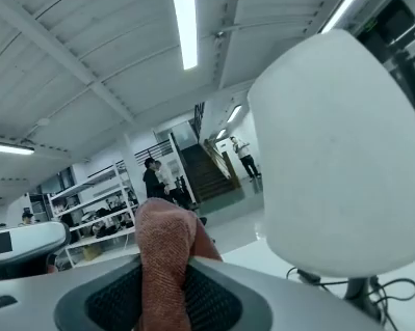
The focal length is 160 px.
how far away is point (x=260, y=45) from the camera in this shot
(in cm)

272.7 cm.

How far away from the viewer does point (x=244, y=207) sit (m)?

3.540 m.

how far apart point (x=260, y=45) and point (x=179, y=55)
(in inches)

65.5 in.

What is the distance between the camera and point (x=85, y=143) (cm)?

304.8 cm.

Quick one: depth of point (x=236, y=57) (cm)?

281.8 cm.

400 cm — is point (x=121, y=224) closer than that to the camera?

Yes.

